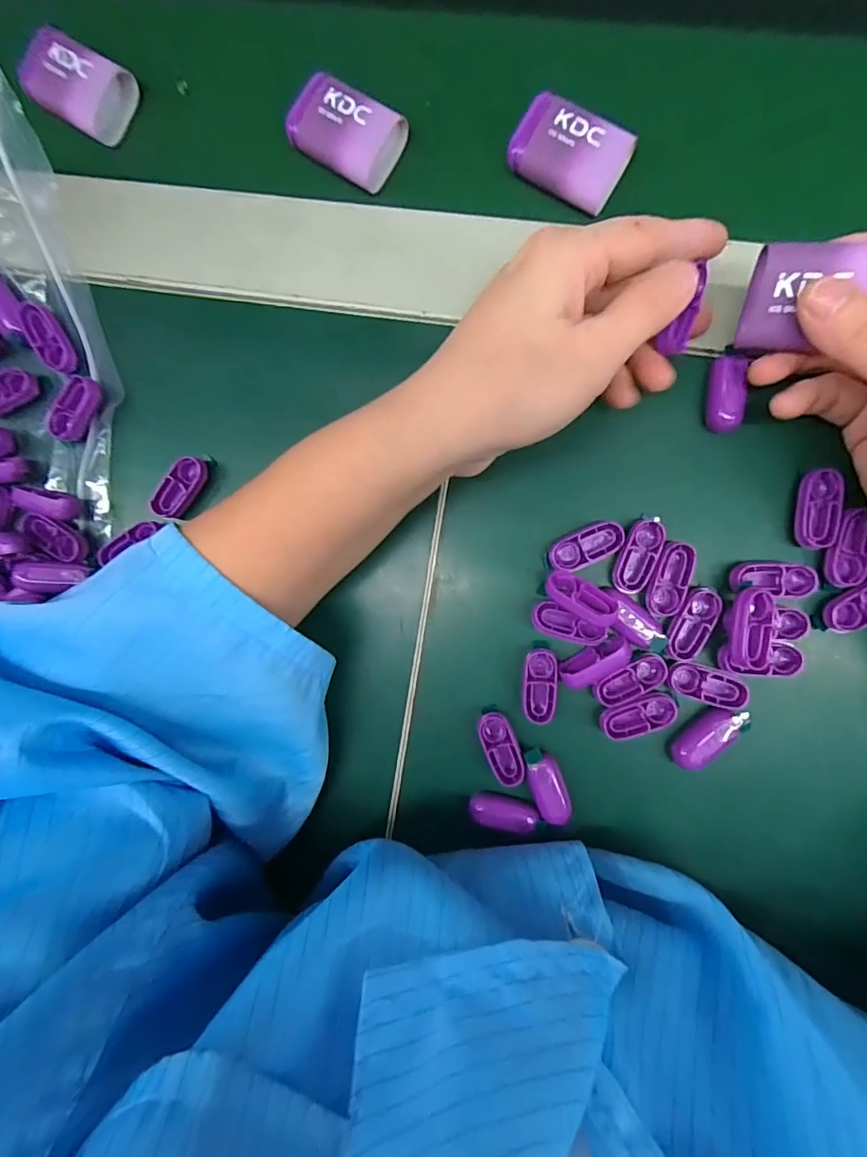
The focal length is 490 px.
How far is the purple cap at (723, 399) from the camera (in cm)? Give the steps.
Endpoints: (730, 354), (722, 434)
Physical span ≈ 3.5 cm
Span in the image = √((730 − 722)² + (434 − 354)²) = 80 px
Depth = focal length × physical span ÷ span in the image = 490 × 3.5 ÷ 80 = 21.4 cm
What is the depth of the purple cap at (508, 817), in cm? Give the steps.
Endpoints: (467, 805), (539, 822)
Physical span ≈ 3.5 cm
Span in the image = √((539 − 467)² + (822 − 805)²) = 74 px
Depth = focal length × physical span ÷ span in the image = 490 × 3.5 ÷ 74 = 23.2 cm
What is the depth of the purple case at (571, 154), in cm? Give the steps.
Endpoints: (517, 124), (619, 180)
Physical span ≈ 5.4 cm
Span in the image = √((619 − 517)² + (180 − 124)²) = 116 px
Depth = focal length × physical span ÷ span in the image = 490 × 5.4 ÷ 116 = 22.8 cm
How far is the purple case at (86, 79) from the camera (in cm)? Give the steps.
Endpoints: (24, 54), (133, 118)
Physical span ≈ 6.4 cm
Span in the image = √((133 − 24)² + (118 − 54)²) = 126 px
Depth = focal length × physical span ÷ span in the image = 490 × 6.4 ÷ 126 = 24.9 cm
